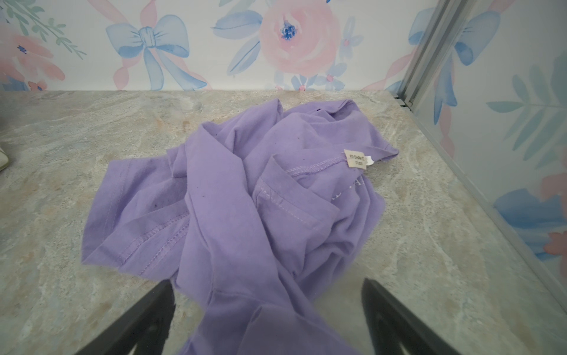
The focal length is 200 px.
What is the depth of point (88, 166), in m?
0.257
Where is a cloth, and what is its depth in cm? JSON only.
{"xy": [245, 197], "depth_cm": 14.7}
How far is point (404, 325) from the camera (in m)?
0.065
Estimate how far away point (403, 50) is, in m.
0.371
